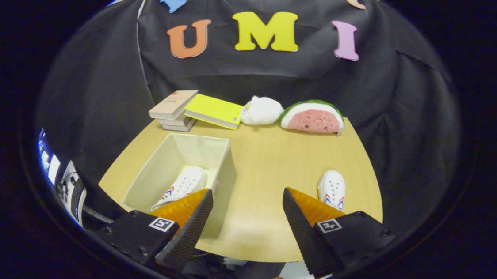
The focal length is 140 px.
Prompt: Give me the range from the camera to the white plush @ [262, 110]. I need it in centimeters. A rough figure will do. Tell me briefly.
Response: Estimated at 61cm.

Prompt: will need to grip the white plush @ [262, 110], how wide is it
I need it in centimeters. A rough figure will do. Tell me briefly.
Response: Probably around 18cm.

Prompt: Seen from the camera, which is farther off, the watermelon-slice plush @ [311, 115] or the white shoe @ [331, 187]? Tell me briefly.
Response: That's the watermelon-slice plush.

